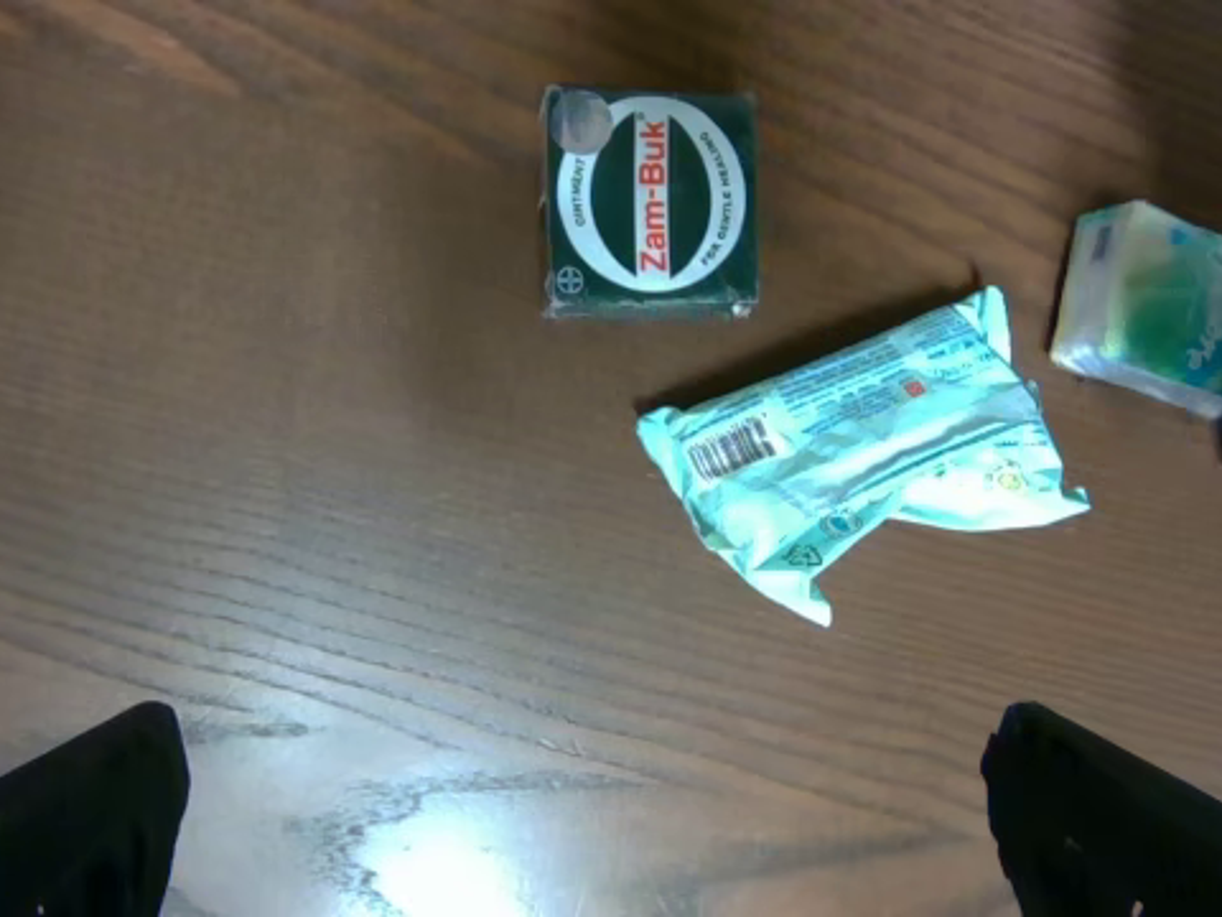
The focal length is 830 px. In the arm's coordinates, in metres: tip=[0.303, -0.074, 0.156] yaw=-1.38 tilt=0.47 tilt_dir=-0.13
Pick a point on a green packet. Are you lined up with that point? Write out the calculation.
Green packet: at (869, 457)
Spot straight below the gripper: (492, 562)
Error right in the image ≈ 0.105 m
Error up in the image ≈ 0.035 m
Image right, in the arm's axes = (cos(yaw), sin(yaw)) = (cos(-1.38), sin(-1.38)) = (0.190, -0.982)
Image up, in the arm's axes = (-sin(yaw), cos(yaw)) = (0.982, 0.190)
Move = error right × image right + error up × image up = 0.105 × (0.190, -0.982) + 0.035 × (0.982, 0.190) = (0.054, -0.096) m
New position = tip + move = (0.303, -0.074) + (0.054, -0.096) = (0.357, -0.170) m
Length of the move = √(0.054² + (-0.096)²) = 0.110 m
Lined up (within 0.02 m)? 0.110 ≥ 0.02, so no
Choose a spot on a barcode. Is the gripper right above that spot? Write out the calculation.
Barcode: at (729, 457)
Spot straight below the gripper: (492, 562)
Error right in the image ≈ 0.067 m
Error up in the image ≈ 0.034 m
Image right, in the arm's axes = (cos(yaw), sin(yaw)) = (cos(-1.38), sin(-1.38)) = (0.190, -0.982)
Image up, in the arm's axes = (-sin(yaw), cos(yaw)) = (0.982, 0.190)
Move = error right × image right + error up × image up = 0.067 × (0.190, -0.982) + 0.034 × (0.982, 0.190) = (0.046, -0.059) m
New position = tip + move = (0.303, -0.074) + (0.046, -0.059) = (0.349, -0.133) m
Length of the move = √(0.046² + (-0.059)²) = 0.075 m
Lined up (within 0.02 m)? 0.075 ≥ 0.02, so no
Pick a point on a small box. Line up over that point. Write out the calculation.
Small box: at (1172, 304)
Spot straight below the gripper: (492, 562)
Error right in the image ≈ 0.210 m
Error up in the image ≈ 0.084 m
Image right, in the arm's axes = (cos(yaw), sin(yaw)) = (cos(-1.38), sin(-1.38)) = (0.190, -0.982)
Image up, in the arm's axes = (-sin(yaw), cos(yaw)) = (0.982, 0.190)
Move = error right × image right + error up × image up = 0.210 × (0.190, -0.982) + 0.084 × (0.982, 0.190) = (0.122, -0.190) m
New position = tip + move = (0.303, -0.074) + (0.122, -0.190) = (0.425, -0.264) m
Length of the move = √(0.122² + (-0.190)²) = 0.226 m
Lined up already (within 0.02 m)? 0.226 ≥ 0.02, so no
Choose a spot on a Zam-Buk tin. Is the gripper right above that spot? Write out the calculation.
Zam-Buk tin: at (647, 207)
Spot straight below the gripper: (492, 562)
Error right in the image ≈ 0.041 m
Error up in the image ≈ 0.105 m
Image right, in the arm's axes = (cos(yaw), sin(yaw)) = (cos(-1.38), sin(-1.38)) = (0.190, -0.982)
Image up, in the arm's axes = (-sin(yaw), cos(yaw)) = (0.982, 0.190)
Move = error right × image right + error up × image up = 0.041 × (0.190, -0.982) + 0.105 × (0.982, 0.190) = (0.111, -0.020) m
New position = tip + move = (0.303, -0.074) + (0.111, -0.020) = (0.414, -0.094) m
Length of the move = √(0.111² + (-0.020)²) = 0.113 m
Lined up (within 0.02 m)? 0.113 ≥ 0.02, so no
